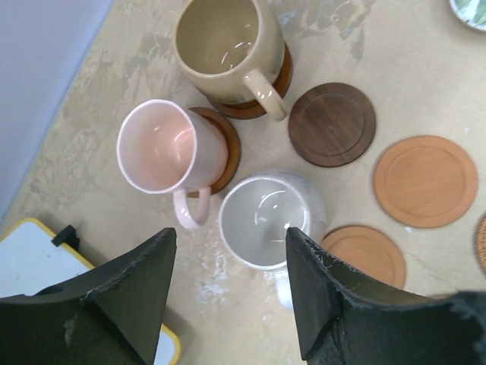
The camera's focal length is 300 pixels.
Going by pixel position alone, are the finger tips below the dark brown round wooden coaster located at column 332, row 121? yes
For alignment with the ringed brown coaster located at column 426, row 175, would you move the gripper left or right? right
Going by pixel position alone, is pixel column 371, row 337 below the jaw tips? yes
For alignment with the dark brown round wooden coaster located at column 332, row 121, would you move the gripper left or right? right
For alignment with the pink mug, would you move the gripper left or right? left
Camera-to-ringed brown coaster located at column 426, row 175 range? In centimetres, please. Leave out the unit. 28.4
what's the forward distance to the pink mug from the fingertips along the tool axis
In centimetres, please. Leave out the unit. 18.5
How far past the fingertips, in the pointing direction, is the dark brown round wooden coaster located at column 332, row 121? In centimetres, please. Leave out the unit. 17.7
